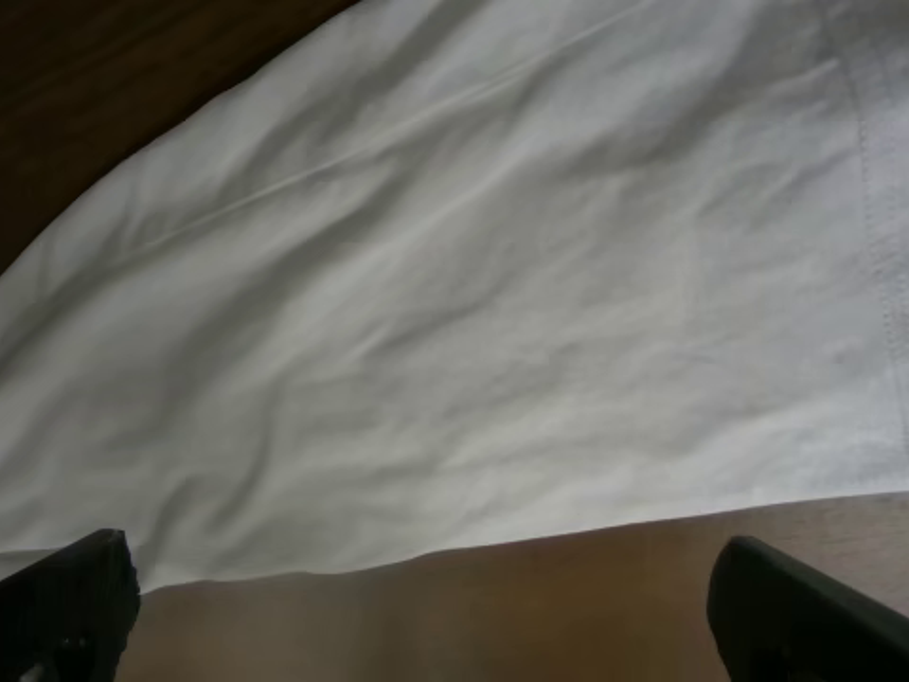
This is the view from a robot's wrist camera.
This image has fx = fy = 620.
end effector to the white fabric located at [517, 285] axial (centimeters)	11.3
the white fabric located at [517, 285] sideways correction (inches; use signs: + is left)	-1.2
